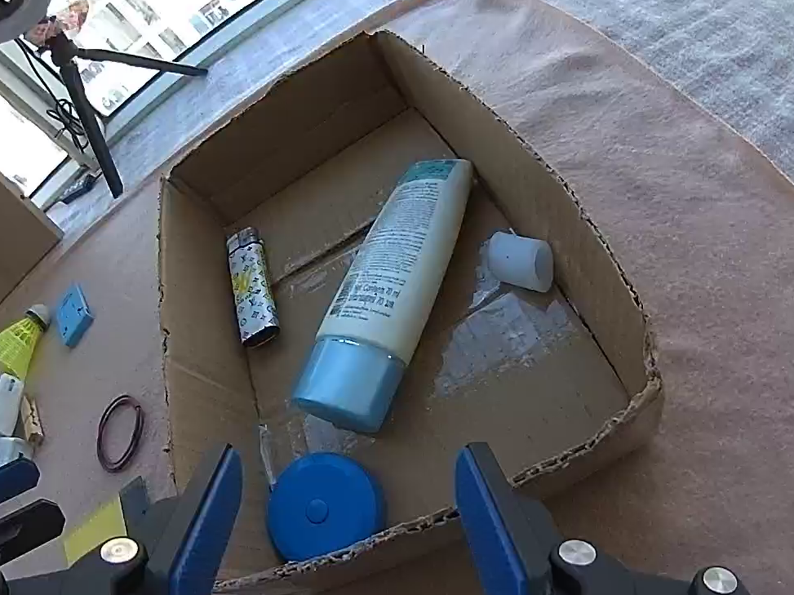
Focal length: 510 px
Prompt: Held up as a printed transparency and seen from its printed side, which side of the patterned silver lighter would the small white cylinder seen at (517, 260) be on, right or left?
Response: right

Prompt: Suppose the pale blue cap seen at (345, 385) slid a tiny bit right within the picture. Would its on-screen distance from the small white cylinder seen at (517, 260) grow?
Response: no

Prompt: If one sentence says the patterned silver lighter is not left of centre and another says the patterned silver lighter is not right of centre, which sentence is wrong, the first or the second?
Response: the first

